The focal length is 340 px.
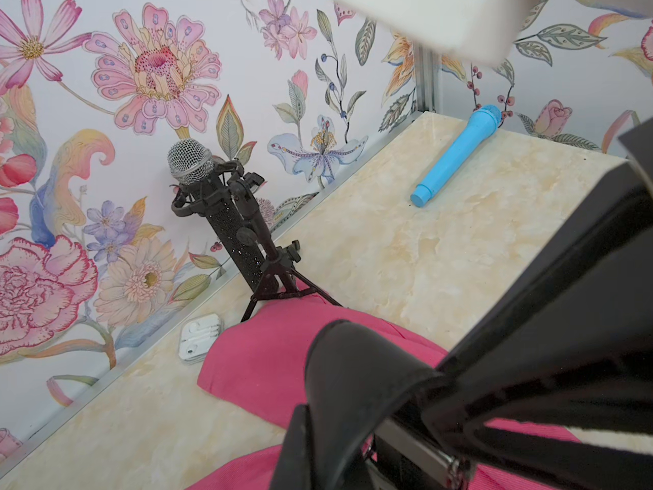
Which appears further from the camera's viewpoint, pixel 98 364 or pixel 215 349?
pixel 98 364

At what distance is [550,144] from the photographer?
0.569m

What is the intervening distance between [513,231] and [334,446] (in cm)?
48.3

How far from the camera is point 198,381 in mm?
427

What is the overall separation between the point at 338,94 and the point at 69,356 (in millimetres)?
564

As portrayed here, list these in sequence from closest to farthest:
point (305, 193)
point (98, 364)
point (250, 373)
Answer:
point (250, 373)
point (98, 364)
point (305, 193)

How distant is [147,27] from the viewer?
382 mm

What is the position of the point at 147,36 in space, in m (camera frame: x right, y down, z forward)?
(-0.208, -0.227, 0.386)

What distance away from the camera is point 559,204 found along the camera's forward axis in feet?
1.598

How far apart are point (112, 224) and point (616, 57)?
2.422 ft

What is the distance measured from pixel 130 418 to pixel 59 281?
0.185 meters

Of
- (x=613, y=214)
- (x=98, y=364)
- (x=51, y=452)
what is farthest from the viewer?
(x=98, y=364)

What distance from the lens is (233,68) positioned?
464 millimetres

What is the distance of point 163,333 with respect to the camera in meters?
0.523

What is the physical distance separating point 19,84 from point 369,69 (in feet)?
1.696

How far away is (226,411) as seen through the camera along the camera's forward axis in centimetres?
41.4

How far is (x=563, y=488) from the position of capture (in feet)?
0.296

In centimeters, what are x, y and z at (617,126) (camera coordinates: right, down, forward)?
(46.3, -17.7, 54.5)

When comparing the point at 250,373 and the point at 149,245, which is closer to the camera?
the point at 250,373

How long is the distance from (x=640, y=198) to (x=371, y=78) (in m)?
0.643

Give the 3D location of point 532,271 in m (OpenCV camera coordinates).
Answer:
(0.053, 0.006, 0.090)

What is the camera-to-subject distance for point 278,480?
0.070 m
